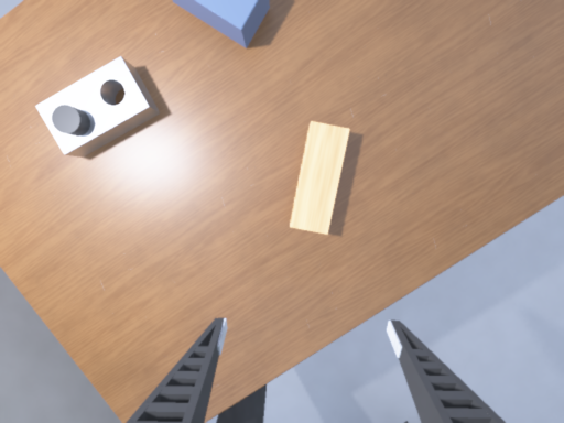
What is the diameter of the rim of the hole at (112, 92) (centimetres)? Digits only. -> 2.7
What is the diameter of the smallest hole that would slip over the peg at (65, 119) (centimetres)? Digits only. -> 2.9
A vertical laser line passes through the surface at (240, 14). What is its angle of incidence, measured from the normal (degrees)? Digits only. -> 1
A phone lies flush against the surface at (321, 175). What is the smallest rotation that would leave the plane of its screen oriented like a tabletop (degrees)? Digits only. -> 0
